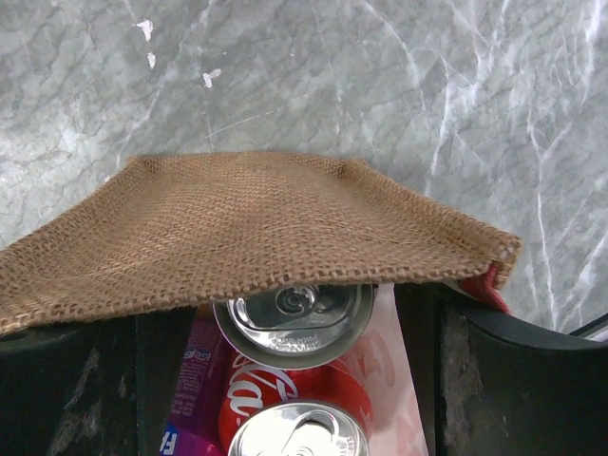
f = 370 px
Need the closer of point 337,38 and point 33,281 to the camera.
Comparing how far point 337,38 and point 33,281 are from the camera, the nearer is point 33,281.
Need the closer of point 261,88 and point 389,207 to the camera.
Comparing how far point 261,88 and point 389,207 are from the camera, the nearer is point 389,207.
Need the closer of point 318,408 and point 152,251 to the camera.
Comparing how far point 318,408 and point 152,251 are from the camera, the nearer is point 152,251.
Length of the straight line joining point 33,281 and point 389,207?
distance from point 33,281 to point 389,207 is roughly 11.7cm
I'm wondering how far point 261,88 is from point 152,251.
The real-world distance between point 152,251 and point 261,88 is approximately 13.6cm.
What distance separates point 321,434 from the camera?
The camera is separated from point 321,434 by 14.1cm.
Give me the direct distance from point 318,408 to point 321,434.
Measured point to point, point 318,408 and point 321,434 are 1.1cm apart.
